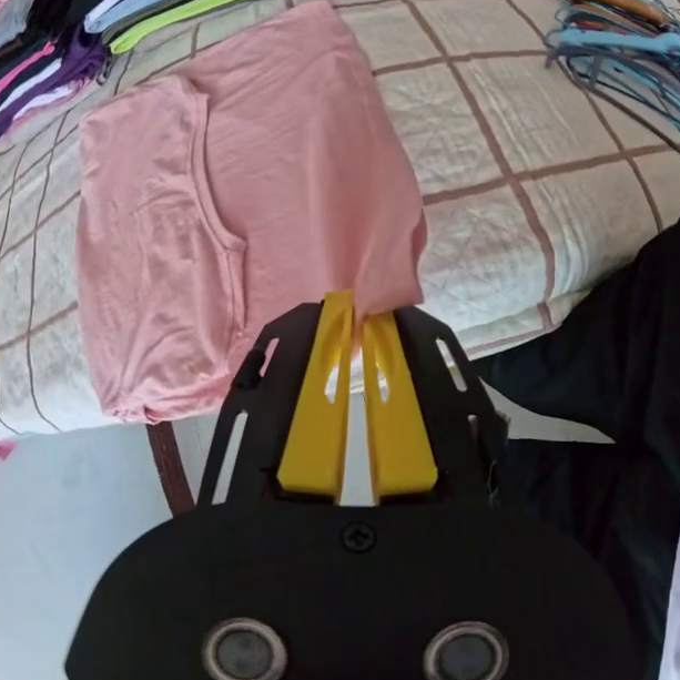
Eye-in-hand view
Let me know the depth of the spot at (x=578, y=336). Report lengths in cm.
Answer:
29.8 centimeters
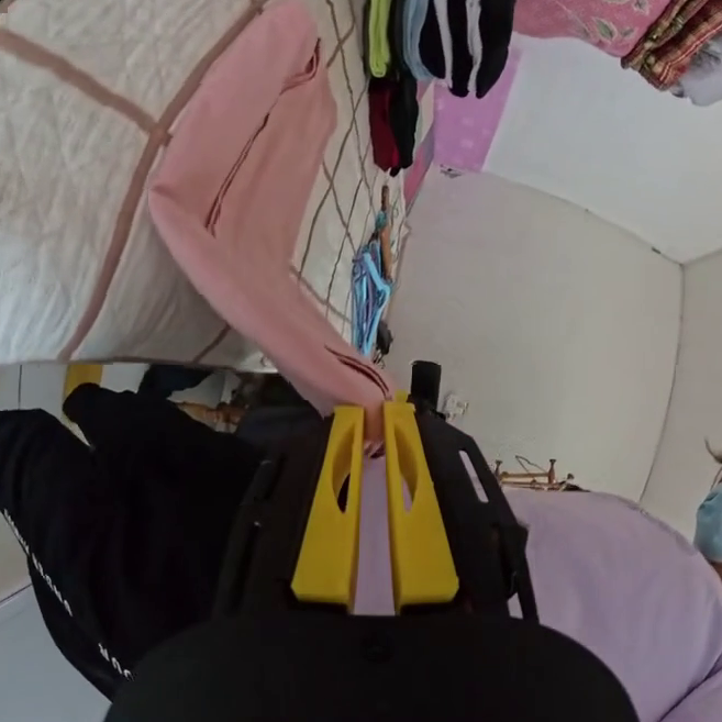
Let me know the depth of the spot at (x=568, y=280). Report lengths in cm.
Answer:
178.4 centimeters
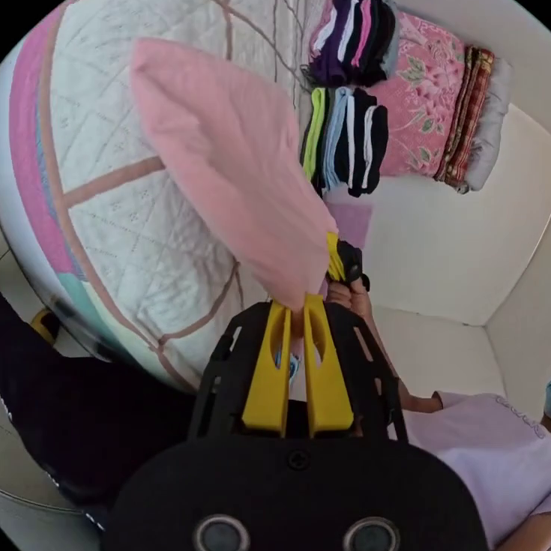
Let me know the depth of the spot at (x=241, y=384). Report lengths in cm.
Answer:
7.0 centimeters
